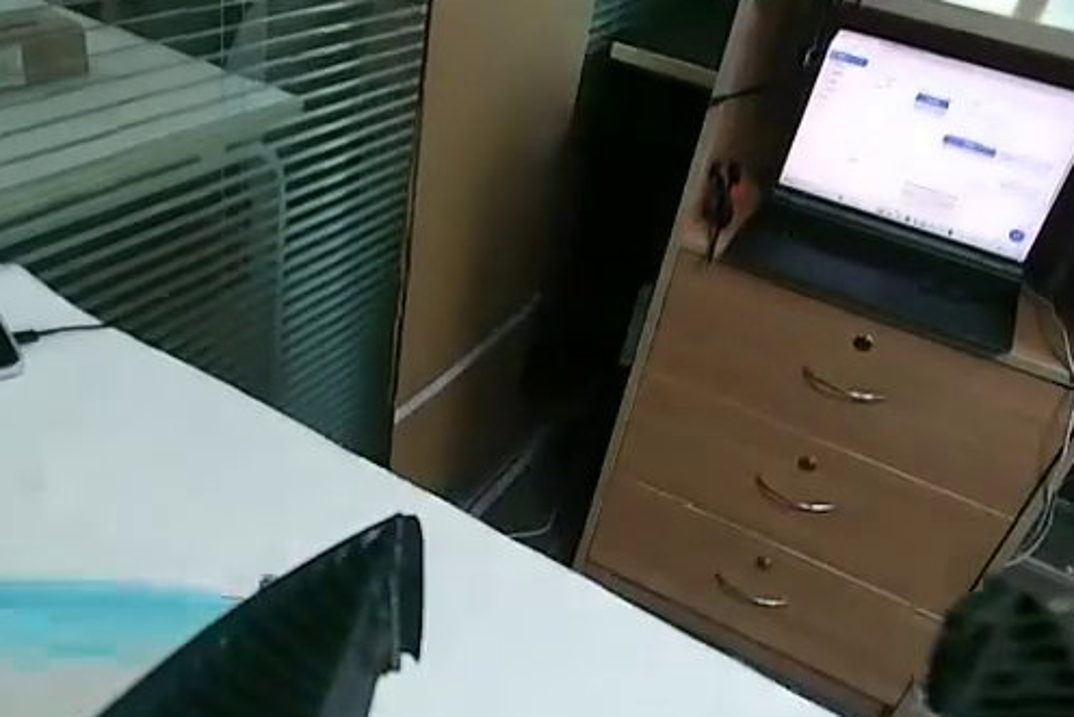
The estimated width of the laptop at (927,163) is 31.9 cm.
